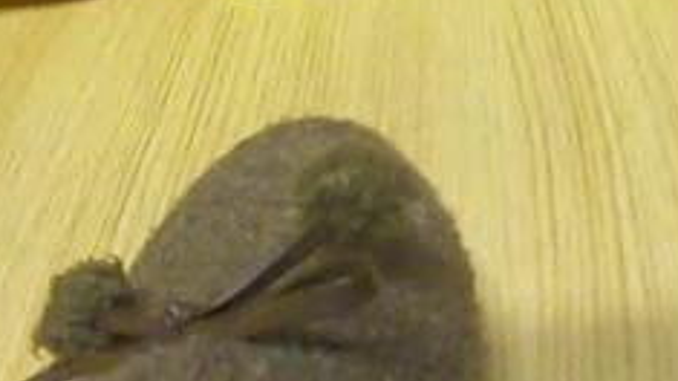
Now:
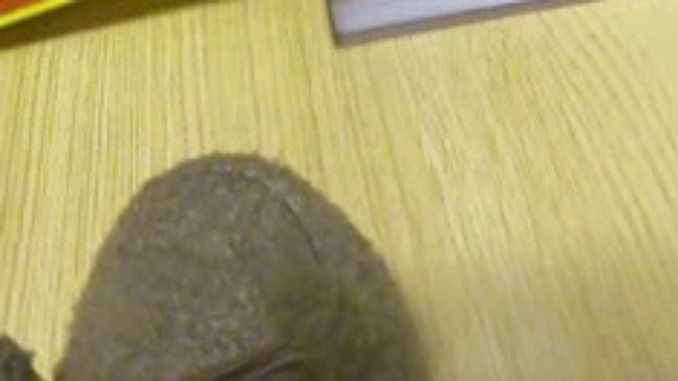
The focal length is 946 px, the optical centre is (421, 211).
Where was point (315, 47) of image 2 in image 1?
out of view
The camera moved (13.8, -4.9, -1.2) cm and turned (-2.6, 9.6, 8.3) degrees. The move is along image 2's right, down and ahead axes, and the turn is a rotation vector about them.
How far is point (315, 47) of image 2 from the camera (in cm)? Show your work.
Match in image 1: out of view, so can't triangulate
Depth ≈ 34.5 cm
